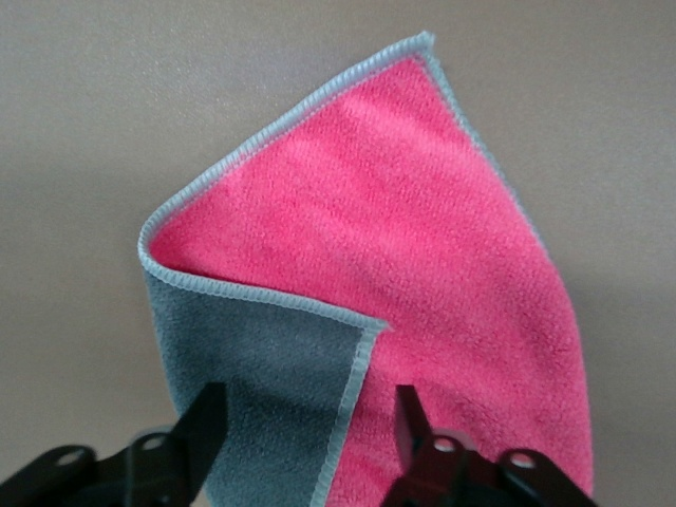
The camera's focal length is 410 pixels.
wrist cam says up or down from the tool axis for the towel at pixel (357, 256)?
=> Up
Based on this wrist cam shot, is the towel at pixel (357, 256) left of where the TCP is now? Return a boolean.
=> False
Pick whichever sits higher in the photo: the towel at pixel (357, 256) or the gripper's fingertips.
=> The towel at pixel (357, 256)
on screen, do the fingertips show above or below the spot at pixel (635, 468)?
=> Above
